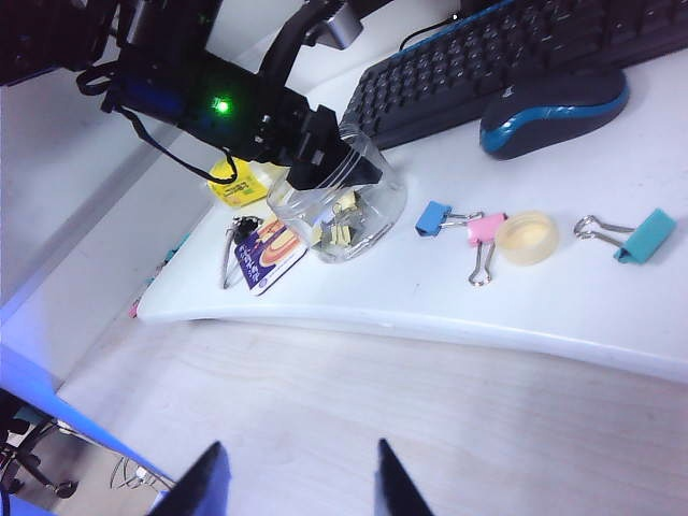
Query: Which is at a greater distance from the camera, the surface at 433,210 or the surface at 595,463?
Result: The surface at 433,210
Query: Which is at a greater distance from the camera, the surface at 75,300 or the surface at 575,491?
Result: The surface at 75,300
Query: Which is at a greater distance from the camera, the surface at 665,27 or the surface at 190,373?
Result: The surface at 190,373
